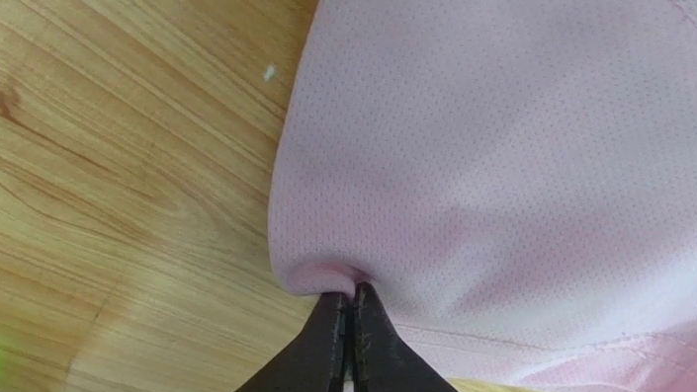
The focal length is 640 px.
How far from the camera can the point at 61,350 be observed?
15.8 cm

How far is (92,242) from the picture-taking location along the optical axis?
0.137 meters

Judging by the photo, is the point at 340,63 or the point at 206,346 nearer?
the point at 340,63

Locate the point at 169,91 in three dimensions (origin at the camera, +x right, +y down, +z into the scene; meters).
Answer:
(-0.032, -0.019, 0.115)

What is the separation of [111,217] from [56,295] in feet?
0.093

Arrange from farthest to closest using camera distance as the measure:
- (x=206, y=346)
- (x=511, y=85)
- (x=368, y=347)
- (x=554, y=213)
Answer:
(x=206, y=346)
(x=554, y=213)
(x=511, y=85)
(x=368, y=347)

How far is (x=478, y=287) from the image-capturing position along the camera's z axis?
6.04 inches

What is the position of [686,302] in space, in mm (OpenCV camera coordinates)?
(91, 29, 170)

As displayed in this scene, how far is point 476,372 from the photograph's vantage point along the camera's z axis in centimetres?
17.8

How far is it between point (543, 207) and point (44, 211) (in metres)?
0.105

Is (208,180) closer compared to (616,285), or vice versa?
(208,180)

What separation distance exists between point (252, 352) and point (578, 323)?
86 mm

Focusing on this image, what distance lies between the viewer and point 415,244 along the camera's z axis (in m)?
0.144

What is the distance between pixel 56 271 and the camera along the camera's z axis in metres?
0.141

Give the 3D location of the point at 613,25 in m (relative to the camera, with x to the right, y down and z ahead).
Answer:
(0.048, -0.031, 0.116)

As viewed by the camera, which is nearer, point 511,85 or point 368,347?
point 368,347

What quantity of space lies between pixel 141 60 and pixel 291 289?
6.4cm

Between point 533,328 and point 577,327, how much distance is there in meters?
0.013

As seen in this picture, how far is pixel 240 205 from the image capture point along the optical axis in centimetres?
13.4

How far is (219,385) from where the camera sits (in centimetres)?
17.5

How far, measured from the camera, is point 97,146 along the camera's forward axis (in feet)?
0.397

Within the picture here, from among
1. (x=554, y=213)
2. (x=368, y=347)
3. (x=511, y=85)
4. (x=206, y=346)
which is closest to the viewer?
(x=368, y=347)
